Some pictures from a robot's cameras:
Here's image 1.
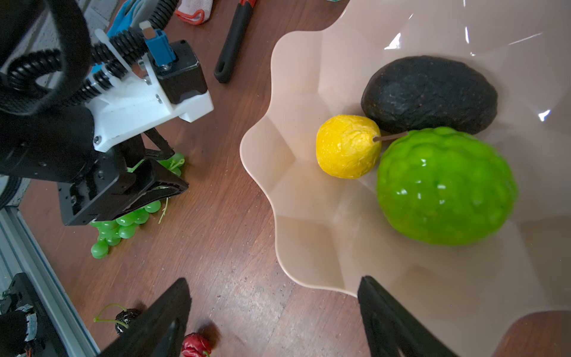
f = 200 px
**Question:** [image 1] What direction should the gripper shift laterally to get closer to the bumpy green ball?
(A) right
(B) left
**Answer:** (A)

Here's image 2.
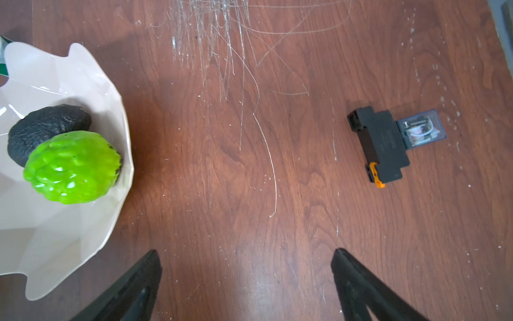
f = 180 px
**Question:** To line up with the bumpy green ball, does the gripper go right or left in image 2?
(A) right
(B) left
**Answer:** (B)

